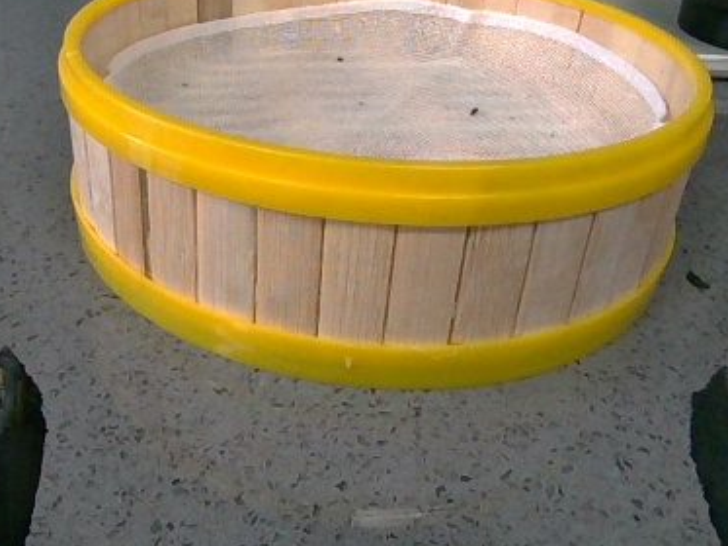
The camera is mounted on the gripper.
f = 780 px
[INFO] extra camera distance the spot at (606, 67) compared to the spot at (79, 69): 10.1 cm
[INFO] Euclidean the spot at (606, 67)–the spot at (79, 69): 20.7 cm
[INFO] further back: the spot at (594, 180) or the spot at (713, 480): the spot at (594, 180)
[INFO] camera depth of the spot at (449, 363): 21.3 cm
